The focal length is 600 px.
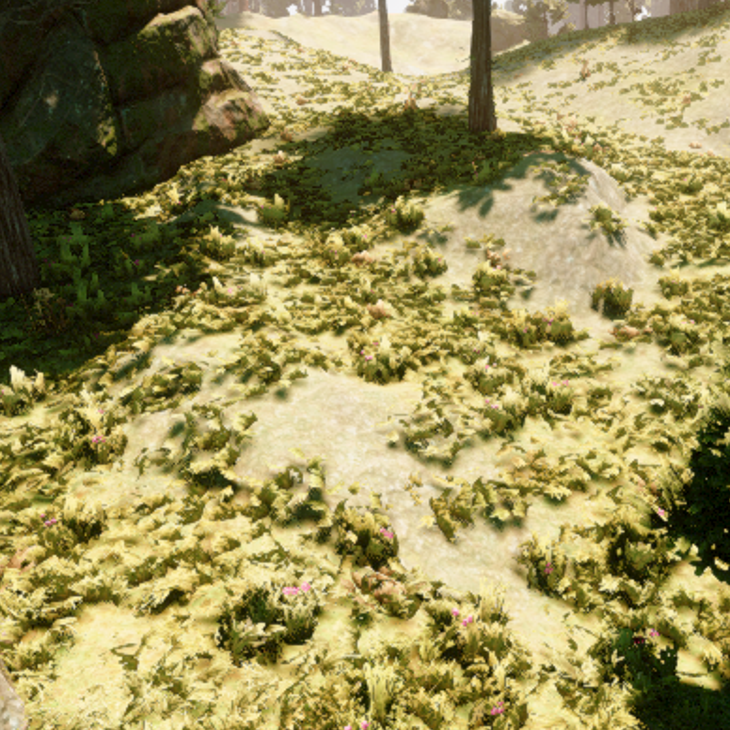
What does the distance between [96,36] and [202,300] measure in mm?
8864

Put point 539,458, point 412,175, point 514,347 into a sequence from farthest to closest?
point 412,175
point 514,347
point 539,458

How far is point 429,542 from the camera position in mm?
5652

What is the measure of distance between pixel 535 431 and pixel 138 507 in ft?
14.1

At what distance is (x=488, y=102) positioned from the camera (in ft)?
55.0

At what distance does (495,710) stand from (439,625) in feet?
2.87

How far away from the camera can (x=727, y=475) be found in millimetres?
3675

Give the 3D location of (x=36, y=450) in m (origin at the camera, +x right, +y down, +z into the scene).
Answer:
(-3.29, 0.88, 6.53)

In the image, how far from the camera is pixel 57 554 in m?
5.15

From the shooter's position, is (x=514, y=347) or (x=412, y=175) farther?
(x=412, y=175)

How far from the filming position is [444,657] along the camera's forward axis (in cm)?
417

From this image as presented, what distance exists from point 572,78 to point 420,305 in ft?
66.7

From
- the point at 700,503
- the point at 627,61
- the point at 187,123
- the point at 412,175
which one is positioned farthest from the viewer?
the point at 627,61

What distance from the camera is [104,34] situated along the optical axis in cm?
1422

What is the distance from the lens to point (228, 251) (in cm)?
1057

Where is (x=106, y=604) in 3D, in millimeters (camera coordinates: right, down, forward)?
(-1883, 1784, 4675)

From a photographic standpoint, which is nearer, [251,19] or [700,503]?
[700,503]

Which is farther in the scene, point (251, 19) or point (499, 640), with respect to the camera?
point (251, 19)

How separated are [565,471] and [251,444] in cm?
345

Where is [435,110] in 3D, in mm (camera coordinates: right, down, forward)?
(2535, -8778, 20749)

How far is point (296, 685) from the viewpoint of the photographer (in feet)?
13.1

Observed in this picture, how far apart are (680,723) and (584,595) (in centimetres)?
138

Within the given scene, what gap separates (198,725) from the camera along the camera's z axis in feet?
11.9
